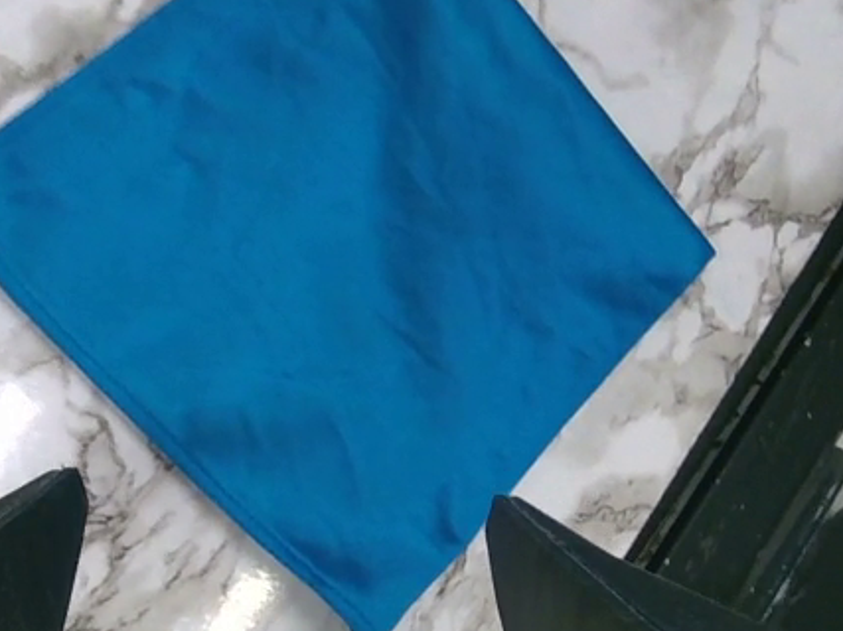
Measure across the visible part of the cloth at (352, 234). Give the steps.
Real size ≈ 24.0 cm
Edges: (146, 21), (550, 440)
Size in pixels = √((550 − 146)² + (440 − 21)²) = 582 px
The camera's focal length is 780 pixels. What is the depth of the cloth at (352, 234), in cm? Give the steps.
Depth = focal length × real size ÷ size in pixels = 780 × 24.0 ÷ 582 = 32.2 cm
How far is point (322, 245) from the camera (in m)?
0.32
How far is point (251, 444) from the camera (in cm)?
30.6
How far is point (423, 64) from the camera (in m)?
0.33
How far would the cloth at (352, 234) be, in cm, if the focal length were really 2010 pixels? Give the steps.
Depth = focal length × real size ÷ size in pixels = 2010 × 24.0 ÷ 582 = 82.9 cm
